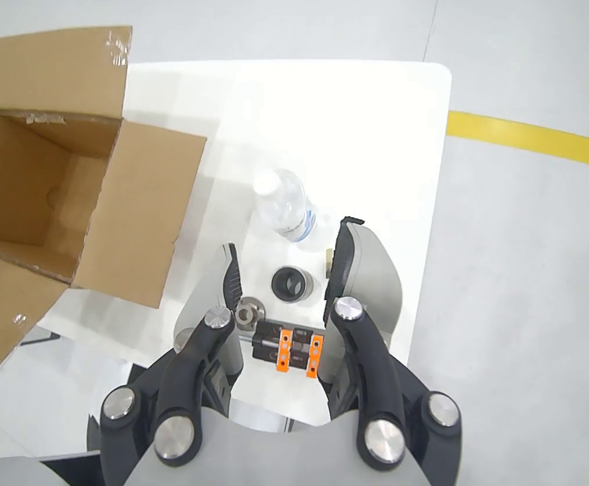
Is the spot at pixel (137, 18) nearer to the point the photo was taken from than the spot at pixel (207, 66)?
no
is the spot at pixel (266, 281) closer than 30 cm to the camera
no
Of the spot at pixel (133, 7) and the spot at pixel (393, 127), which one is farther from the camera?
the spot at pixel (133, 7)
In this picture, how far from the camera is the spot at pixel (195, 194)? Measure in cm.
around 50.5 cm
